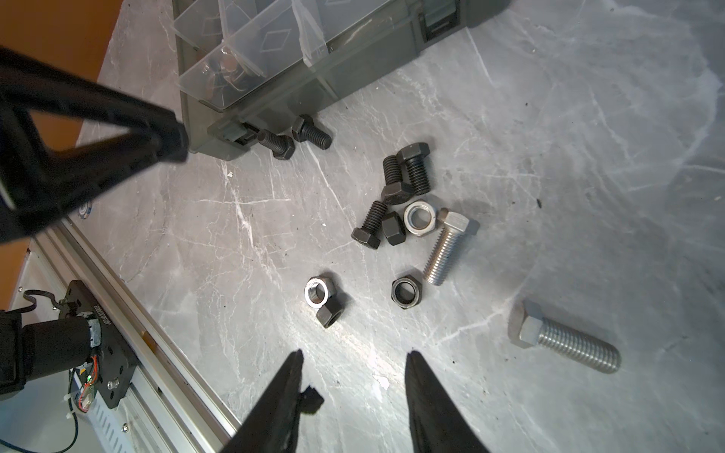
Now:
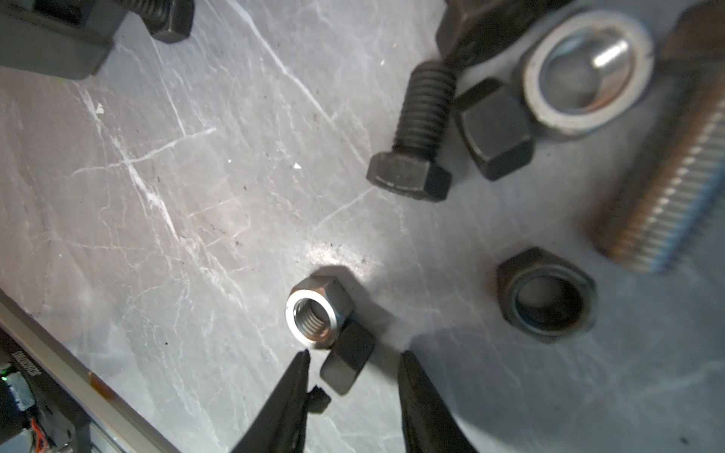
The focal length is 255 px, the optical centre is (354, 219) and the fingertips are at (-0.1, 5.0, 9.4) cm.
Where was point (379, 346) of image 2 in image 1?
[344, 314]
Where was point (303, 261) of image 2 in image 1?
[317, 268]
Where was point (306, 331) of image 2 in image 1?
[312, 298]
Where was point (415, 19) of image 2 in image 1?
[379, 183]
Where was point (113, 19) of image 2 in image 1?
[254, 143]
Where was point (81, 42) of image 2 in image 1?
[239, 149]
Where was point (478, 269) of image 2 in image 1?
[389, 281]
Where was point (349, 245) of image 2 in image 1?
[339, 263]
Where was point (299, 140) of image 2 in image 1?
[327, 214]
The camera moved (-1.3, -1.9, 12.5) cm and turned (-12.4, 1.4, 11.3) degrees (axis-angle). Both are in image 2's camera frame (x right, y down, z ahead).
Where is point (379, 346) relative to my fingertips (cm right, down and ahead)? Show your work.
Match in image 1: (344, 314)
Lens distortion: small
Without the rotation = (344, 314) rotated by (12.4, -1.4, -11.3) degrees = (351, 256)
Disparity in y = 256 − 346 = -90 px
Pixels from centre = 256 − 219 = 37 px
Depth = (focal length × move down − pixels from centre × move ahead) / disparity = (255 × (-1.9) − 37 × 12.5) / (-90) = (-484.5 − 462.5) / (-90) = -947 / (-90) = 10.5 cm
Right of the camera ≈ 1.0 cm
Down from the camera ≈ 4.9 cm
From the fingertips = (right, down, depth) − fingertips = (1.0, 4.9, 10.5) − (-0.1, 5.0, 9.4) = (1.1, -0.1, 1.1) cm
Would the fingertips close on that exact spot? maybe
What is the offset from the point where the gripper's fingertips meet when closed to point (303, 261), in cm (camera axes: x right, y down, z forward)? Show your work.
Match in image 1: (317, 268)
Lens distortion: small
Without the rotation = (317, 268) rotated by (12.4, -1.4, -11.3) degrees = (316, 219)
Disparity in y = 219 − 261 = -42 px
Pixels from centre = 219 − 219 = 0 px
Depth = (focal length × move down − pixels from centre × move ahead) / disparity = (255 × (-1.9) − 0 × 12.5) / (-42) = (-484.5 − 0) / (-42) = -484.5 / (-42) = 11.5 cm
Right of the camera = (x − centre x) × depth / focal length = (303 − 354) × 11.5 / 255 = -2.3 cm
Down from the camera = (y − centre y) × depth / focal length = (261 − 219) × 11.5 / 255 = 1.9 cm
From the fingertips = (right, down, depth) − fingertips = (-2.3, 1.9, 11.5) − (-0.1, 5.0, 9.4) = (-2.2, -3.1, 2.1) cm
Would the fingertips close on that exact spot? no
